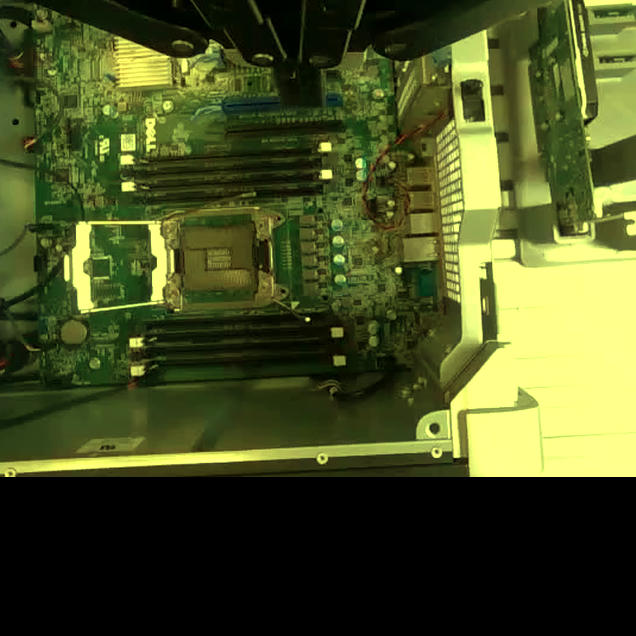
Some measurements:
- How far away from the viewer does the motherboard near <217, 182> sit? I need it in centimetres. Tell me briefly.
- Somewhere near 35.8 centimetres.
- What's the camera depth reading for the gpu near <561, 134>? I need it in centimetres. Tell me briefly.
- About 31.0 centimetres from the camera.
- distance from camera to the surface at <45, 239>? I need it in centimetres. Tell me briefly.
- It's roughly 36.4 centimetres from the lens.
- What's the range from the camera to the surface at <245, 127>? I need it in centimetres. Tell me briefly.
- It's 35.6 centimetres away.
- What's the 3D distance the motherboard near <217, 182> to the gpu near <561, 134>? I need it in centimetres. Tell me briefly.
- It comes to 25.0 centimetres.
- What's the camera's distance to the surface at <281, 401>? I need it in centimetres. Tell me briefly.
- About 31.2 centimetres from the camera.
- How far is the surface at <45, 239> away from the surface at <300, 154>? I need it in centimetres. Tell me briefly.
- Somewhere around 20.4 centimetres.
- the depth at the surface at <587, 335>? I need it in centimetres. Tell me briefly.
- It's about 37.0 centimetres away.
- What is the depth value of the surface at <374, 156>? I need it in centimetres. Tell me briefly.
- 35.7 centimetres.
